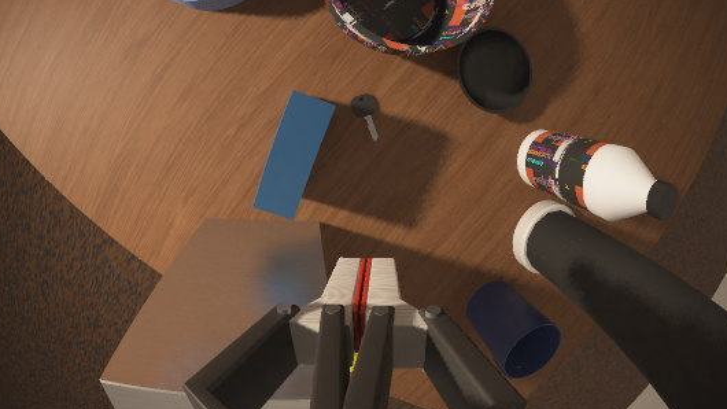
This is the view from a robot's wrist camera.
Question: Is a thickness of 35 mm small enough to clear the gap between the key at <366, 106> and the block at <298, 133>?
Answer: nope

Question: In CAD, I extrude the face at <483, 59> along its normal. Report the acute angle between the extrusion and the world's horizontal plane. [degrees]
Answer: 90

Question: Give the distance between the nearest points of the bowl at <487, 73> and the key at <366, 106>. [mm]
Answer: 78

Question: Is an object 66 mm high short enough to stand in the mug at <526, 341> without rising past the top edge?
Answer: yep

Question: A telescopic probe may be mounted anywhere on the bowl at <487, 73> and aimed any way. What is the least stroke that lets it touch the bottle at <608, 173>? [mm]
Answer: 44

